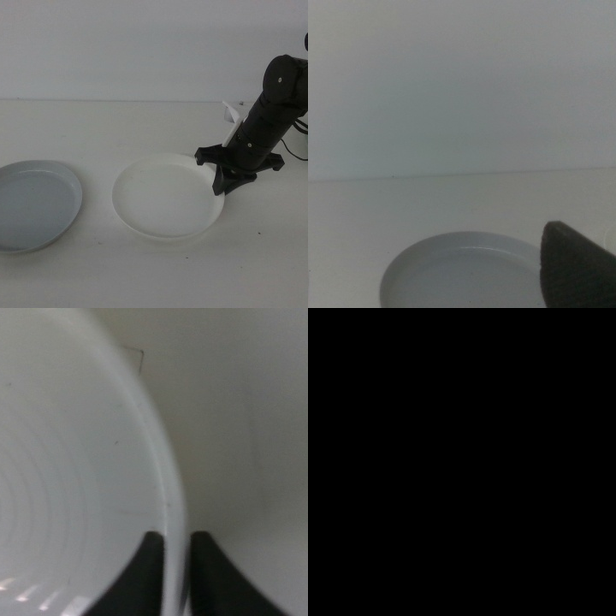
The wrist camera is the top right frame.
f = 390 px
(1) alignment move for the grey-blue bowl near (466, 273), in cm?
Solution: Right by 5.7 cm; down by 19.9 cm
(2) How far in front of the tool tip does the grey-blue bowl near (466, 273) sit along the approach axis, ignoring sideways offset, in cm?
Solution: 24.7 cm
